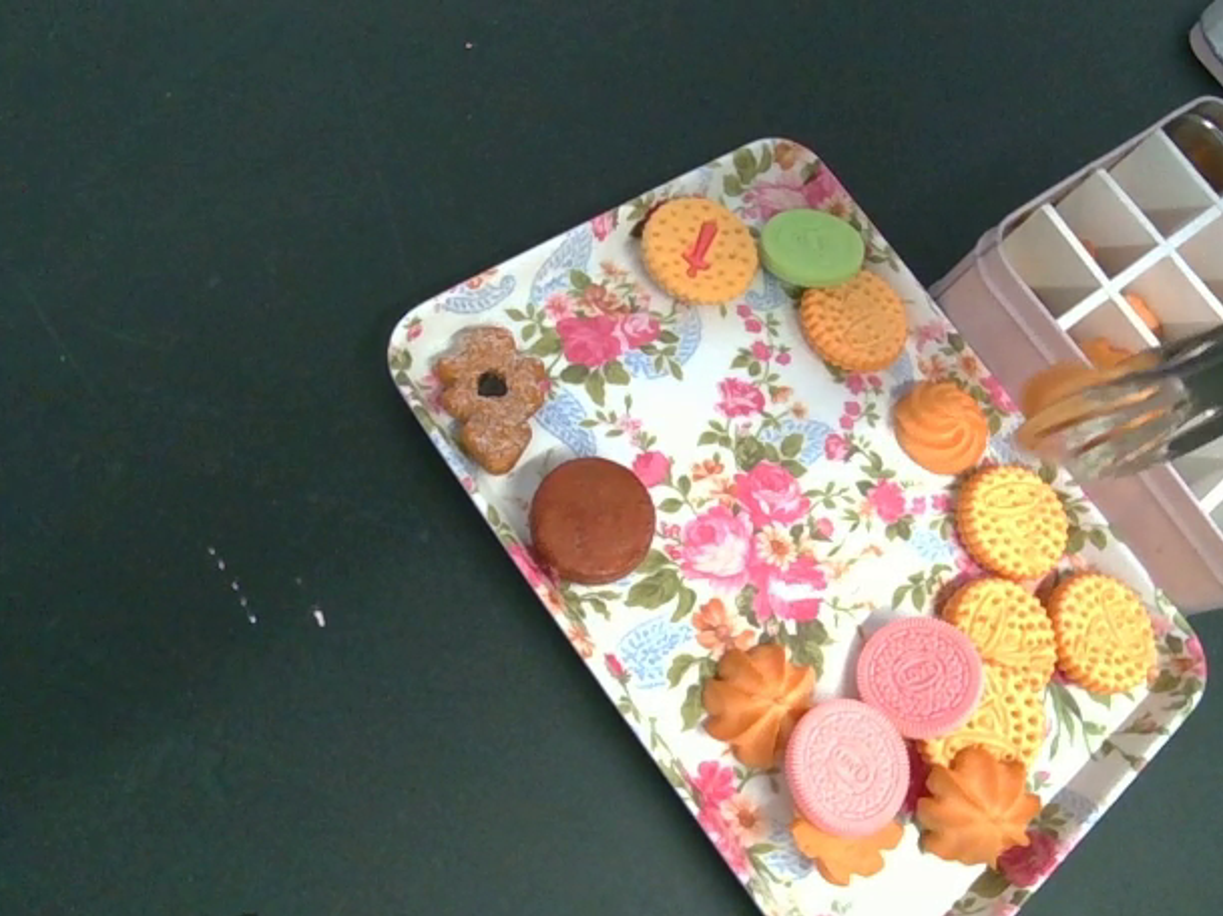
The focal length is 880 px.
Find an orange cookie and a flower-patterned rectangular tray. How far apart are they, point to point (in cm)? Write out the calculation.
Orange cookie: pixel (699, 242), depth ~ 35.2 cm
Flower-patterned rectangular tray: pixel (806, 543), depth ~ 33.7 cm
Difference in the image plane ~ 12.7 cm
Depth difference = 35.2 - 33.7 = 1.5 cm
Straight-line distance = sqrt(difference in the image plane**2 + depth difference**2) = sqrt(12.7**2 + 1.5**2) = 12.8 cm
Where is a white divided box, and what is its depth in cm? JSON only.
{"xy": [1141, 242], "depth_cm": 37.6}
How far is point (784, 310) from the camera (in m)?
0.370
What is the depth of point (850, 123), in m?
0.416
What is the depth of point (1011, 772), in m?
0.310
